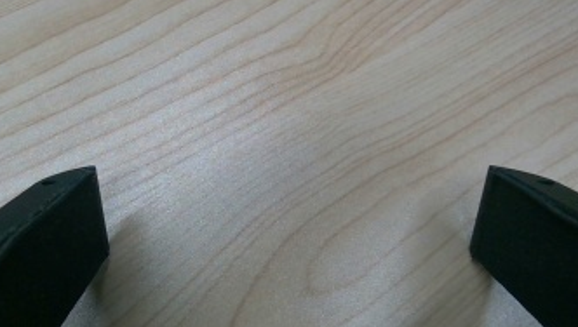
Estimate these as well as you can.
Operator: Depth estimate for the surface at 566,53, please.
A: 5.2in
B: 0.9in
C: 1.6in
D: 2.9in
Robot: A
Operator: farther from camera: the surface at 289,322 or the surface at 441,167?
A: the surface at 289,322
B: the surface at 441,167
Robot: B
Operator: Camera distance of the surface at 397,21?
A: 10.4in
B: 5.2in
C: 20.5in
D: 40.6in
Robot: B
